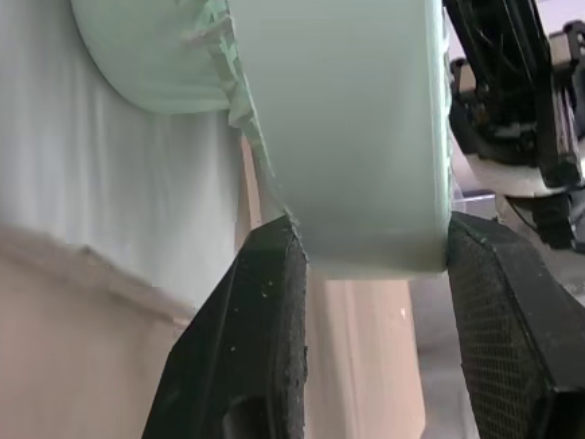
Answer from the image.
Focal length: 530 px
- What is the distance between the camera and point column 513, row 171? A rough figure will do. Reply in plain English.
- The distance between the lens and point column 513, row 171 is 20 centimeters.
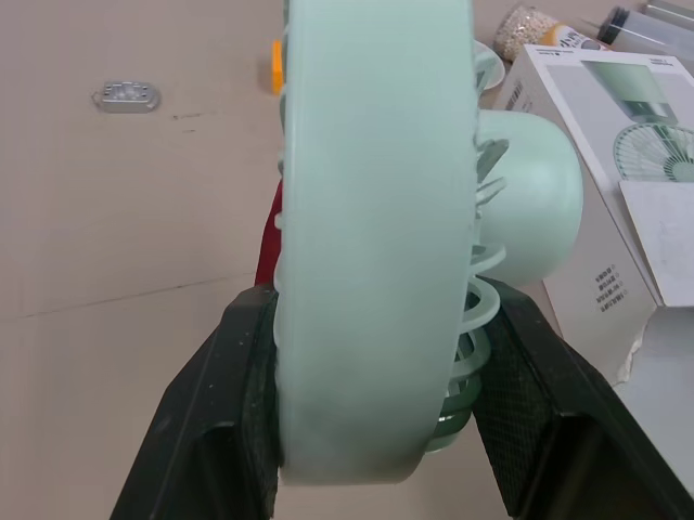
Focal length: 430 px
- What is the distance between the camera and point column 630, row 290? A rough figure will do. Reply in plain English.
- The distance between the lens and point column 630, row 290 is 24 centimeters.
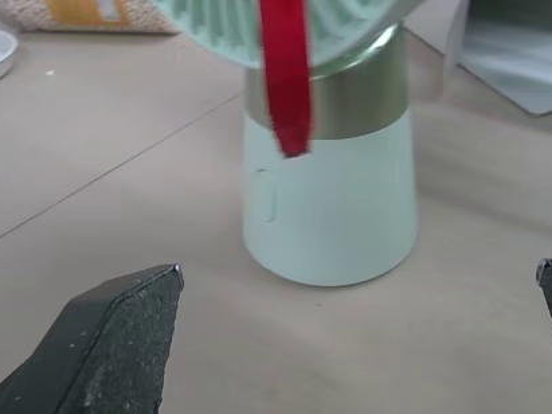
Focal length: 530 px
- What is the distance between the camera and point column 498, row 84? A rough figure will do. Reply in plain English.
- The distance between the lens and point column 498, row 84 is 35 centimeters.
